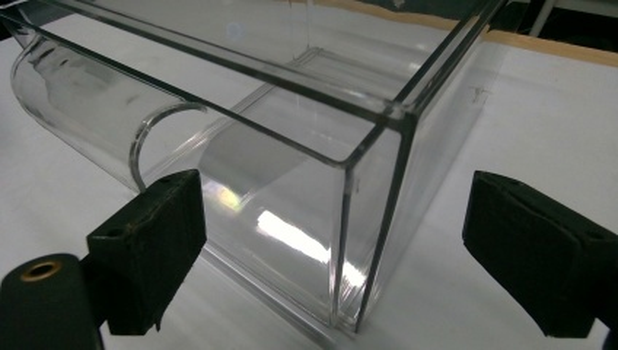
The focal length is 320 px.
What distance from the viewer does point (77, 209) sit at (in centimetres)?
18.3

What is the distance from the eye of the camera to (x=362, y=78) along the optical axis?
0.853 ft

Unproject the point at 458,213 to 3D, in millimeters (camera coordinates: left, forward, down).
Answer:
(-80, 169, 21)

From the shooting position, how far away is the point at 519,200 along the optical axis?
0.075 meters

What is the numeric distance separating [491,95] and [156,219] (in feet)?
0.822

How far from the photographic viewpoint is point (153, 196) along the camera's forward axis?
0.246ft

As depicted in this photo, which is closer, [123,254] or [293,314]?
[123,254]

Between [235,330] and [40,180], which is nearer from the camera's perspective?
[235,330]

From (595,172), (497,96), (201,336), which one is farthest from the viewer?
(497,96)

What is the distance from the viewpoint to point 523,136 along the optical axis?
0.680 feet

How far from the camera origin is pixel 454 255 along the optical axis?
0.154m

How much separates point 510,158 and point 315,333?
0.515ft

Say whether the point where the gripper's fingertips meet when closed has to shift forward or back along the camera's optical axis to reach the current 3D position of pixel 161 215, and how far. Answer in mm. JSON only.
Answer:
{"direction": "back", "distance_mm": 43}

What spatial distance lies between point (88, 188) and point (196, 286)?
0.344ft

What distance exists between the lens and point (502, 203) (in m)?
0.078

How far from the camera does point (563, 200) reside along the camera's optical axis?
17.3 centimetres

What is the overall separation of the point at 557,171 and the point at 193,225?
0.207 metres

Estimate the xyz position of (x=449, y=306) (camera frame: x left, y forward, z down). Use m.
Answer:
(-0.062, 0.138, 0.058)

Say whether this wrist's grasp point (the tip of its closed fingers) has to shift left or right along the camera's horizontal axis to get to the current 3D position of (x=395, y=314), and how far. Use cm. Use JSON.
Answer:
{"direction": "right", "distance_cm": 2.9}

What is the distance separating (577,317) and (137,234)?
9.1cm

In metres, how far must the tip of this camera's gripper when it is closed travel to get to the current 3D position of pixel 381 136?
0.061

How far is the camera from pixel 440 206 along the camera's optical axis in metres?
0.173

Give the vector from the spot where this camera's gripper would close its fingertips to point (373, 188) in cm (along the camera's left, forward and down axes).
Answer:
(-0.4, -5.1, -0.4)

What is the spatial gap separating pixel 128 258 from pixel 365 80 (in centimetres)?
23.1

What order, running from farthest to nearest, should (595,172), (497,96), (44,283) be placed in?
(497,96) > (595,172) > (44,283)

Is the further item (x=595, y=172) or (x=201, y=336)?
(x=595, y=172)

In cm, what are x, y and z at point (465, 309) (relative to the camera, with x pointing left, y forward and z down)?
(-6.8, 13.7, 5.9)
